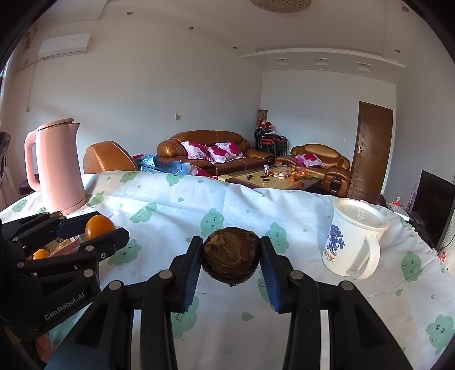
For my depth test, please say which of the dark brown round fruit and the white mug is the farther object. My answer is the white mug.
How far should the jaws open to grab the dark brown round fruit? 0.04m wide.
